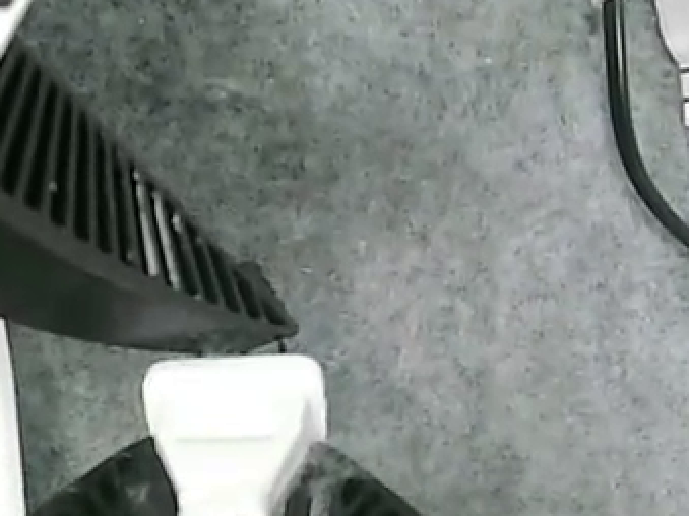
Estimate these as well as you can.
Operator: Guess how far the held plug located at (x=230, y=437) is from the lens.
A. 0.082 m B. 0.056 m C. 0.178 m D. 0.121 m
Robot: D. 0.121 m
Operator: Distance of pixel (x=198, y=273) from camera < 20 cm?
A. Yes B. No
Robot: A. Yes
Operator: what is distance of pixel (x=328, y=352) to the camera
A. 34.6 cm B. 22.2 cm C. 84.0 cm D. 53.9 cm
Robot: B. 22.2 cm
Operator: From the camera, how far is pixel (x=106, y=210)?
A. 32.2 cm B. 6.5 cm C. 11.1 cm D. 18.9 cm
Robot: C. 11.1 cm
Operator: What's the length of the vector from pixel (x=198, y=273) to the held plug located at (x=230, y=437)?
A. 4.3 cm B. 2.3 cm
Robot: B. 2.3 cm
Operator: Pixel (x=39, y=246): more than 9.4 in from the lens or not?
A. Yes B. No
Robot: B. No
